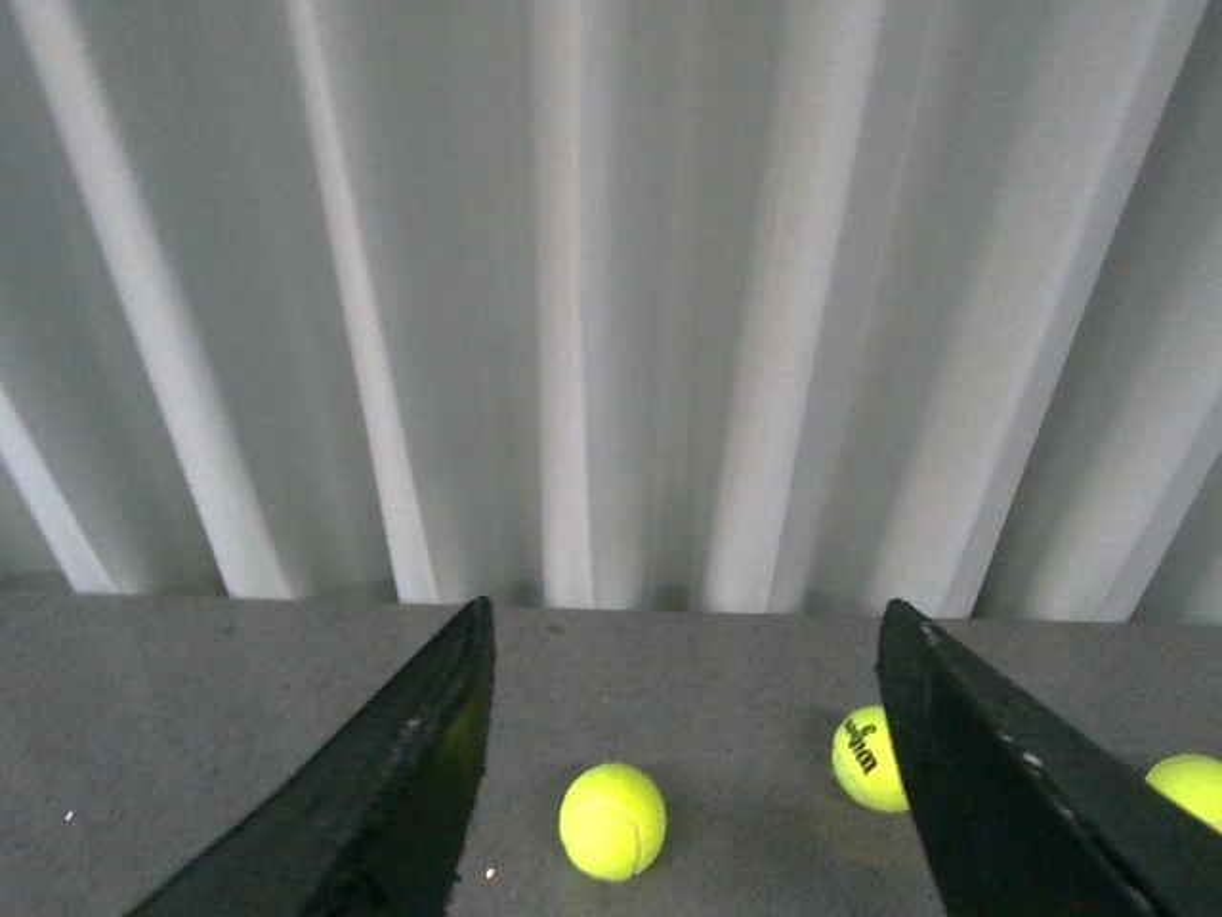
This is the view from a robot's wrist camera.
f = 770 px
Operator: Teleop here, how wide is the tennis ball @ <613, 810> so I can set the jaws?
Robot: 64 millimetres.
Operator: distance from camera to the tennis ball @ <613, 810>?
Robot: 455 millimetres.
